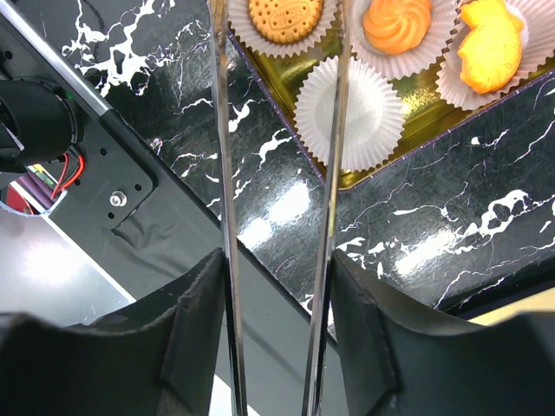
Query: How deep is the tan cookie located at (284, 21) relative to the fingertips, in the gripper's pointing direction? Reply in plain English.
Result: The axial distance from the jaws to the tan cookie located at (284, 21) is 15.1 cm.
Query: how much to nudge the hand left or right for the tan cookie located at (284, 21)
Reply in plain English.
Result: The side offset from the fingertips to the tan cookie located at (284, 21) works out to 0.4 cm right.
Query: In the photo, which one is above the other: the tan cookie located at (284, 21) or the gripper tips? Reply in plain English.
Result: In the photo, the tan cookie located at (284, 21) is above the gripper tips.
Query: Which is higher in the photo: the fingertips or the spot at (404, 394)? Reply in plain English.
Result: The fingertips are higher in the photo.
